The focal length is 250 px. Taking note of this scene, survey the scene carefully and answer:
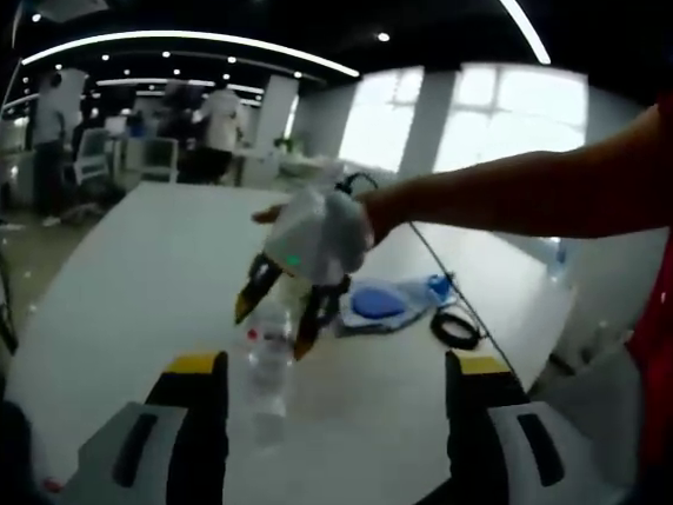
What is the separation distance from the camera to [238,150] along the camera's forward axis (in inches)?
114.77

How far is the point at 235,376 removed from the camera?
0.793ft

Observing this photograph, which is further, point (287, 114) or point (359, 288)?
point (287, 114)

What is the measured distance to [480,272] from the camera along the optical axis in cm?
80.5

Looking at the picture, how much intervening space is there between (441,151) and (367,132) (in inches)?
67.52

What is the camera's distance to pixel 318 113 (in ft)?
18.07

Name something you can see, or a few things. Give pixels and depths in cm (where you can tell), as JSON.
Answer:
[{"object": "clear plastic water bottle", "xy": [266, 367]}, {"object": "white table", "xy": [148, 279], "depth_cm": 33.3}, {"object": "coiled black cable", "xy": [457, 330]}]

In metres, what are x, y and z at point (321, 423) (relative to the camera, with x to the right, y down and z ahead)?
(-0.015, 0.178, 0.216)

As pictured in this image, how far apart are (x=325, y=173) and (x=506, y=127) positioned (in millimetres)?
2186

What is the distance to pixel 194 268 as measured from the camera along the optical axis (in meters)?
0.41

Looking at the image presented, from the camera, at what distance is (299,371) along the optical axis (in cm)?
27.7

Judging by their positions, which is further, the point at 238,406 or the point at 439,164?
the point at 439,164

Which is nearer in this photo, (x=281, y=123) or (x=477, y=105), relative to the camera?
(x=477, y=105)

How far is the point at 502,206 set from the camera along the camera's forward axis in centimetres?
21.0

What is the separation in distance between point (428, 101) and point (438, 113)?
0.939 feet

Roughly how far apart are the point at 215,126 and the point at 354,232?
2.67m

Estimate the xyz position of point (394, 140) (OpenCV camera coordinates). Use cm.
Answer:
(89.7, -171.2, 349.3)

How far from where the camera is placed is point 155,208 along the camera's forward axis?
1.986 feet
